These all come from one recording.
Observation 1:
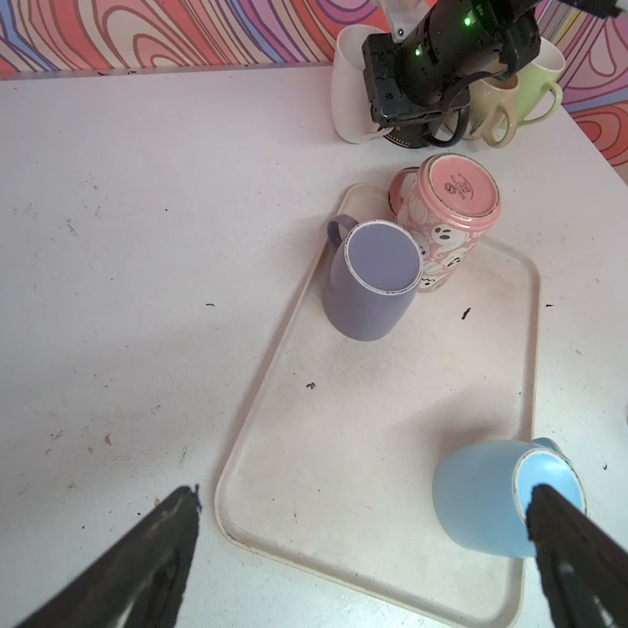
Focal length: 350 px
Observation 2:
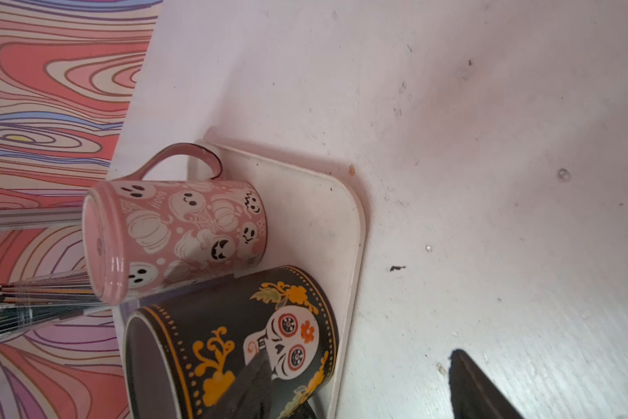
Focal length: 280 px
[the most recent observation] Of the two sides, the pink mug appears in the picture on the left.
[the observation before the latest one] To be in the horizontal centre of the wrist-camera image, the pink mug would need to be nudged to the left.
